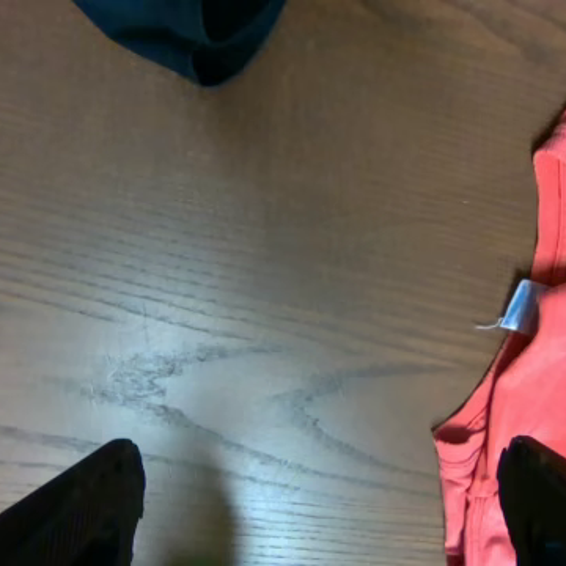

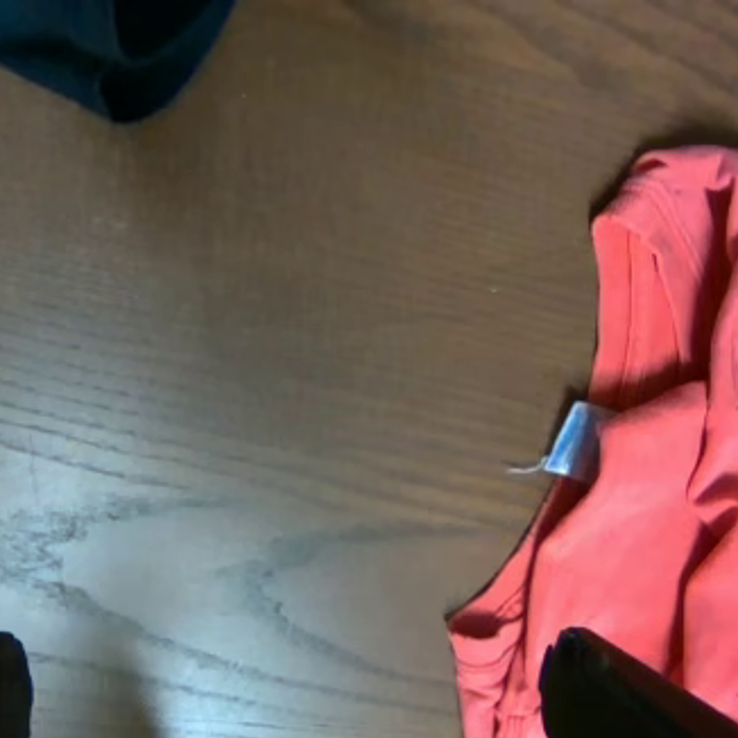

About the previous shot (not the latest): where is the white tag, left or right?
Right.
